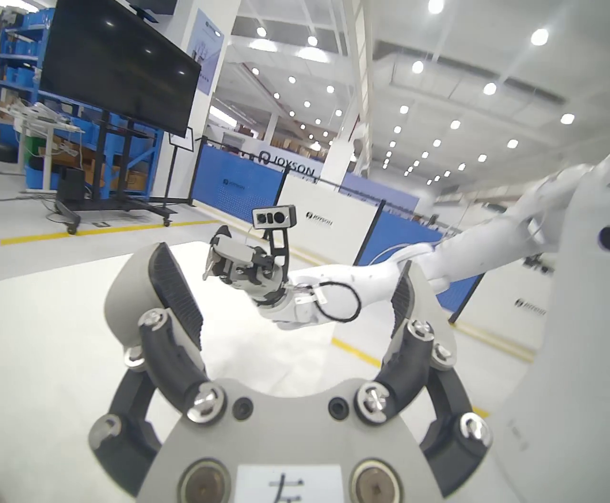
Tell me the distance from the viewpoint to the large dark screen @ (x=119, y=67). Answer: 1.78 m or so.
Note to self: check how much farther point (x=435, y=224) is from the camera than point (x=195, y=254). Answer: It's 2.31 m farther away.
Let me know the depth of point (x=204, y=88). Answer: That's 3.09 m.
Does point (x=116, y=184) appear closer to the camera than point (x=151, y=93) in this picture? Answer: no
From the camera's point of view, which is nearer: point (x=493, y=69) or point (x=520, y=168)? Answer: Point (x=493, y=69) is closest.
Between point (x=435, y=224) and point (x=520, y=168), how far is it? Answer: 4.62 m
